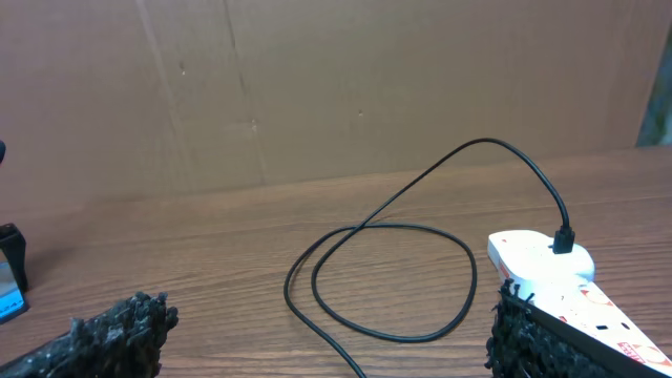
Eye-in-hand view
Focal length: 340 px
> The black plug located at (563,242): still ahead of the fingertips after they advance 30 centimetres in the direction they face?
no
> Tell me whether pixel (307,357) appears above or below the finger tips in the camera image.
below
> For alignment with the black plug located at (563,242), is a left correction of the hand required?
no
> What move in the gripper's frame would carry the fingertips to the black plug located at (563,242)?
19.0 centimetres to the right, 8.7 centimetres down, 16.7 centimetres forward
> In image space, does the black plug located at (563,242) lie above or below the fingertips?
above
